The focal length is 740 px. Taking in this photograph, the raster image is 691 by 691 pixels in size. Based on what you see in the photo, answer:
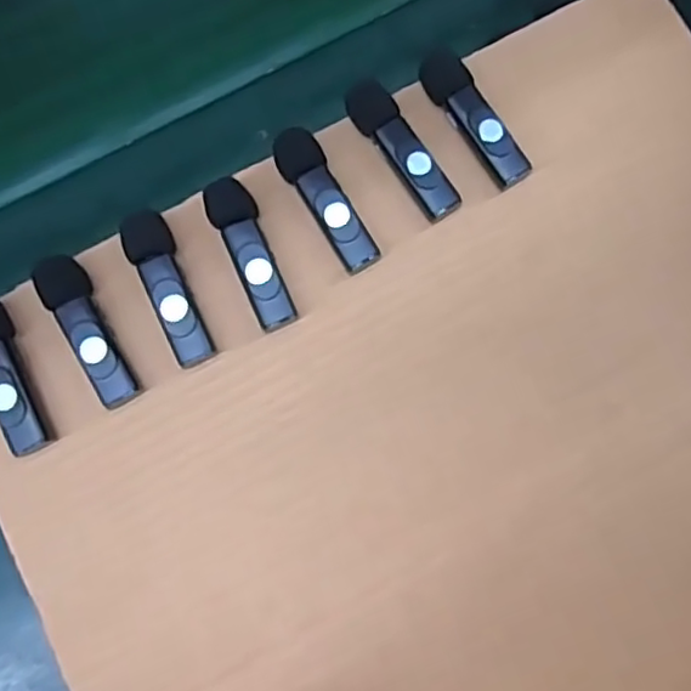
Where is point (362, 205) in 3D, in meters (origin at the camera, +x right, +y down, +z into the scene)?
(0.007, -0.059, 0.307)

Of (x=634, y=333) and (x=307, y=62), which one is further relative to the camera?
(x=307, y=62)

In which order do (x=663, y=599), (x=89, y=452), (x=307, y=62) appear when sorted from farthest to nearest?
(x=307, y=62) → (x=89, y=452) → (x=663, y=599)

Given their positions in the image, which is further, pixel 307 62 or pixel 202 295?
pixel 307 62

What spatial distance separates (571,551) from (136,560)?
0.537ft

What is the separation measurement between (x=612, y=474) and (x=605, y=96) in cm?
15.9

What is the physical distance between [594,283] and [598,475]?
0.249 feet

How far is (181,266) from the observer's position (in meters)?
0.306

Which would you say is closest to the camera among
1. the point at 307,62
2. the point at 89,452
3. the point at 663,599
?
the point at 663,599

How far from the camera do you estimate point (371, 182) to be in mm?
309

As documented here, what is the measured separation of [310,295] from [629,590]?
0.165 metres

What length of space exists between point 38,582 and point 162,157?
20.2cm

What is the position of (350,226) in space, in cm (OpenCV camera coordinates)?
(0.2, -4.8, 29.4)

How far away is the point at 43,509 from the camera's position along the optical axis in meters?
0.296

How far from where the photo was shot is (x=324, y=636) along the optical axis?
0.927ft

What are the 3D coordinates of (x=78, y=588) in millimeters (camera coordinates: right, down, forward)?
(-100, 91, 291)

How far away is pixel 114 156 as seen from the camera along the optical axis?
14.86 inches

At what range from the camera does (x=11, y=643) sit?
342mm

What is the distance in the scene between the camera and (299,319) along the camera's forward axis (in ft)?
0.993

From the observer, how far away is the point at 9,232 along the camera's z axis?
0.373m

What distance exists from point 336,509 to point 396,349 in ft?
0.219

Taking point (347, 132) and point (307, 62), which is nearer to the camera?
point (347, 132)

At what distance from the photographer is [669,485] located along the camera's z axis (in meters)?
0.284
